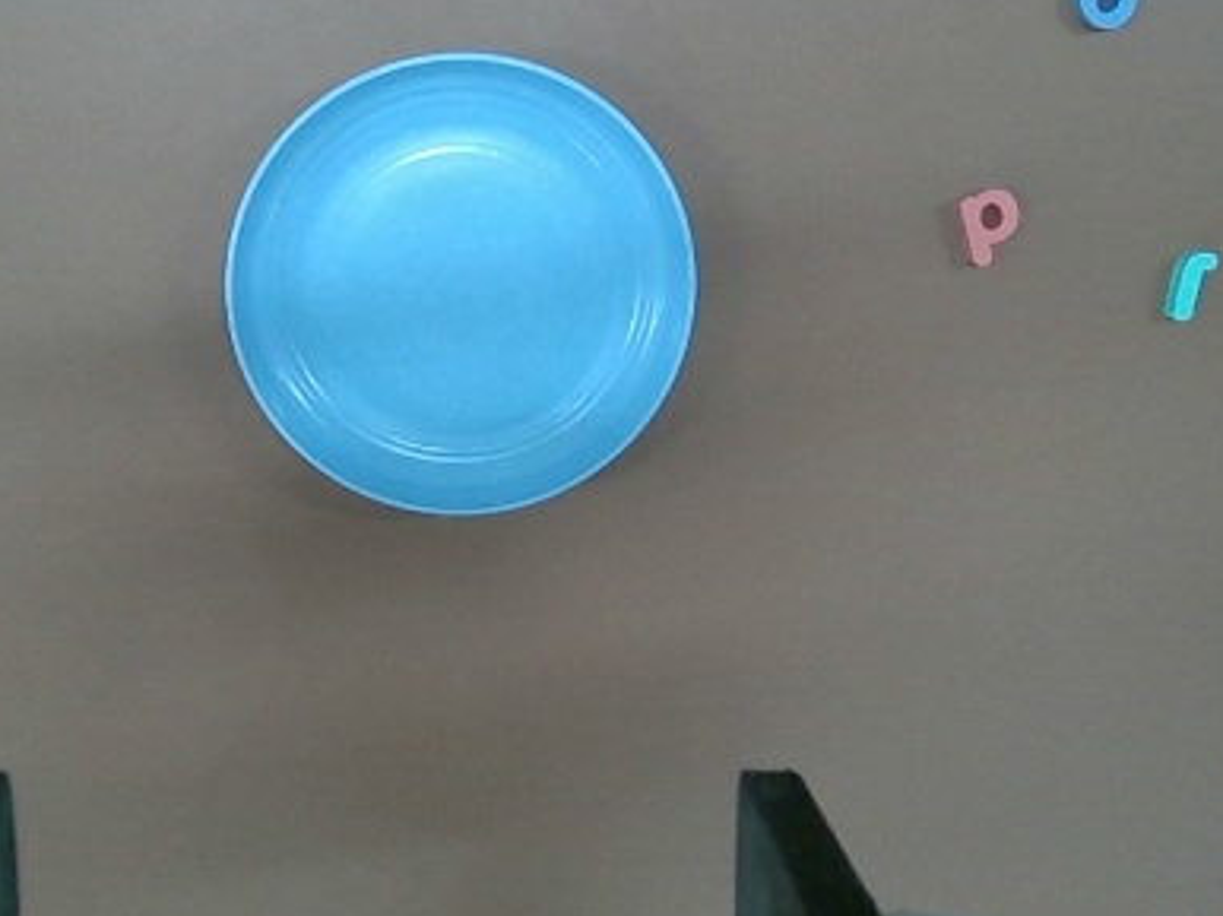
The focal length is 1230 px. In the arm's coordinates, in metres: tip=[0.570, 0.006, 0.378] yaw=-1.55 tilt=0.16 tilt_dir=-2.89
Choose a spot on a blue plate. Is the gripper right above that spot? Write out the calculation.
Blue plate: at (464, 242)
Spot straight below the gripper: (399, 264)
Gap right in the image ≈ 0.028 m
Gap up in the image ≈ 0.008 m
Image right, in the arm's axes = (cos(yaw), sin(yaw)) = (cos(-1.55), sin(-1.55)) = (0.021, -1.000)
Image up, in the arm's axes = (-sin(yaw), cos(yaw)) = (1.000, 0.021)
Move = gap right × image right + gap up × image up = 0.028 × (0.021, -1.000) + 0.008 × (1.000, 0.021) = (0.009, -0.028) m
New position = tip + move = (0.570, 0.006) + (0.009, -0.028) = (0.579, -0.022) m
Distance to move = √(0.009² + (-0.028)²) = 0.029 m
Lined up (within 0.02 m)? 0.029 ≥ 0.02, so no
